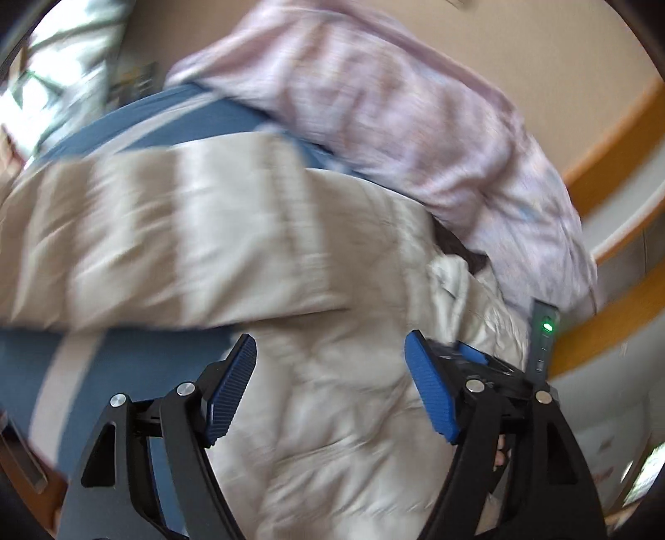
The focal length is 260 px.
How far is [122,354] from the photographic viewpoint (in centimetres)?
12.4

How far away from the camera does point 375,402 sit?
0.173 metres

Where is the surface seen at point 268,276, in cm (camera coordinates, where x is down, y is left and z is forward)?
(0.4, 4.4, 17.5)

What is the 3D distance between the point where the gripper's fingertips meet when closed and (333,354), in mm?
68

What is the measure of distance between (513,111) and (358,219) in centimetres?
44.0

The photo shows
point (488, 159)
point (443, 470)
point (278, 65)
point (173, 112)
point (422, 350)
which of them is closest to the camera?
point (422, 350)

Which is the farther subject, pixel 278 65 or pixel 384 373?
pixel 278 65

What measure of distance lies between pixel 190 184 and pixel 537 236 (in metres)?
0.666

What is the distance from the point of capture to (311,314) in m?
0.201

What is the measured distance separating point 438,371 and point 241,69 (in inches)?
19.07

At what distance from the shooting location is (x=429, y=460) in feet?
0.504

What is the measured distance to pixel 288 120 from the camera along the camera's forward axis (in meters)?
0.374

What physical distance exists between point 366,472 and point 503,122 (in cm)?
57.3

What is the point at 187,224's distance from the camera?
17.0 cm

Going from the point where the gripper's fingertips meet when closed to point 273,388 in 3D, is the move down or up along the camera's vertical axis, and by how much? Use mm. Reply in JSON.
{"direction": "down", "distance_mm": 41}

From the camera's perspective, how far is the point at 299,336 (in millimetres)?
186

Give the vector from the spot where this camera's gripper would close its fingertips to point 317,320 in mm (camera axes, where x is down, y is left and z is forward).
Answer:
(6, 11, 71)

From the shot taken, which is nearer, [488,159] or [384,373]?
[384,373]

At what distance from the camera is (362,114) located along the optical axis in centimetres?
35.2

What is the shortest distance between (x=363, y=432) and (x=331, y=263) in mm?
131

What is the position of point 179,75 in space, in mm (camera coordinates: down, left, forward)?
(-351, 274, 298)

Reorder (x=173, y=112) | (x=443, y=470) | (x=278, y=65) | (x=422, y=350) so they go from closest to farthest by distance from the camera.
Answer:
(x=422, y=350) → (x=443, y=470) → (x=173, y=112) → (x=278, y=65)

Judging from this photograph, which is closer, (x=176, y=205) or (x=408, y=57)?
(x=176, y=205)

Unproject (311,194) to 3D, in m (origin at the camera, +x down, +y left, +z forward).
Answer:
(-0.066, 0.018, 0.216)

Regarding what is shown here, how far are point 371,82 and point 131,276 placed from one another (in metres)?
0.414

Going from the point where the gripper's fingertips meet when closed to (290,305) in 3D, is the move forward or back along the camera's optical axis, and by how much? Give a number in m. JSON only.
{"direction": "forward", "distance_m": 0.047}

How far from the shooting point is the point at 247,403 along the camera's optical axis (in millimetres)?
136
